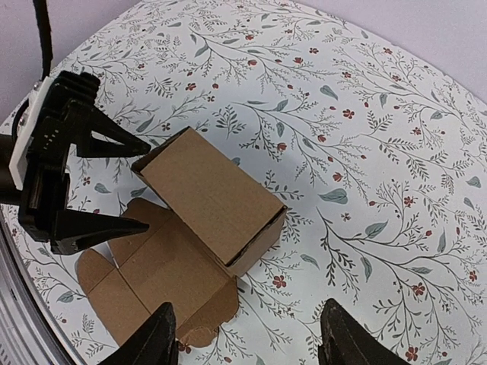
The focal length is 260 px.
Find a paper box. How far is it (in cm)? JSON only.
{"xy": [213, 194], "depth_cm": 19.0}
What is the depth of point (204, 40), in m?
0.425
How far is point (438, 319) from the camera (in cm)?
21.0
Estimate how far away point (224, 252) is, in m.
0.173
